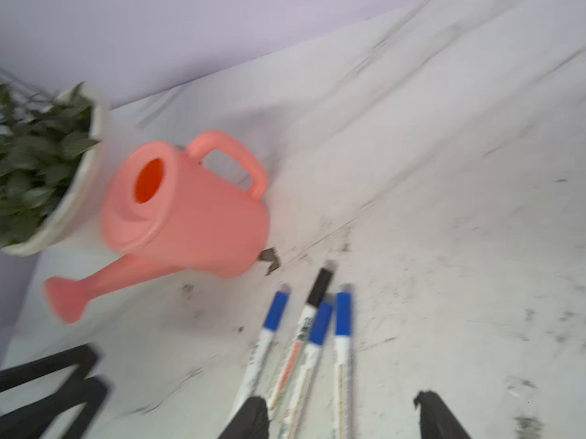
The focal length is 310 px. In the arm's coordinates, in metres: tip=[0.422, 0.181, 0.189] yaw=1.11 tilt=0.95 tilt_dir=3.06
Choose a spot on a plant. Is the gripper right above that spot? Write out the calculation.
Plant: pixel (17, 160)
Where the gripper would land: (437, 384)
Offset right in the image ≈ -0.267 m
Offset up in the image ≈ 0.153 m
Image right, in the arm's axes = (cos(yaw), sin(yaw)) = (cos(1.11), sin(1.11)) = (0.445, 0.896)
Image up, in the arm's axes = (-sin(yaw), cos(yaw)) = (-0.896, 0.445)
Move = offset right * image right + offset up * image up = -0.267 * (0.445, 0.896) + 0.153 * (-0.896, 0.445) = (-0.256, -0.171) m
Target = tip + move = (0.422, 0.181) + (-0.256, -0.171) = (0.166, 0.010) m
Length of the move = sqrt((-0.256)^2 + (-0.171)^2) = 0.308 m
Lined up (within 0.02 m)? 0.308 >= 0.02, so no
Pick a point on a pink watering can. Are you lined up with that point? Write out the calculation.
Pink watering can: pixel (182, 219)
Where the gripper would land: (437, 384)
Offset right in the image ≈ -0.168 m
Offset up in the image ≈ 0.116 m
Image right, in the arm's axes = (cos(yaw), sin(yaw)) = (cos(1.11), sin(1.11)) = (0.445, 0.896)
Image up, in the arm's axes = (-sin(yaw), cos(yaw)) = (-0.896, 0.445)
Move = offset right * image right + offset up * image up = -0.168 * (0.445, 0.896) + 0.116 * (-0.896, 0.445) = (-0.179, -0.099) m
Target = tip + move = (0.422, 0.181) + (-0.179, -0.099) = (0.243, 0.082) m
Length of the move = sqrt((-0.179)^2 + (-0.099)^2) = 0.205 m
Lined up (within 0.02 m)? 0.205 >= 0.02, so no
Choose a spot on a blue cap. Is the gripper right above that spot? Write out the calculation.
Blue cap: pixel (321, 324)
Where the gripper would land: (437, 384)
Offset right in the image ≈ -0.092 m
Offset up in the image ≈ 0.045 m
Image right, in the arm's axes = (cos(yaw), sin(yaw)) = (cos(1.11), sin(1.11)) = (0.445, 0.896)
Image up, in the arm's axes = (-sin(yaw), cos(yaw)) = (-0.896, 0.445)
Move = offset right * image right + offset up * image up = -0.092 * (0.445, 0.896) + 0.045 * (-0.896, 0.445) = (-0.081, -0.062) m
Target = tip + move = (0.422, 0.181) + (-0.081, -0.062) = (0.341, 0.119) m
Length of the move = sqrt((-0.081)^2 + (-0.062)^2) = 0.102 m
Lined up (within 0.02 m)? 0.102 >= 0.02, so no
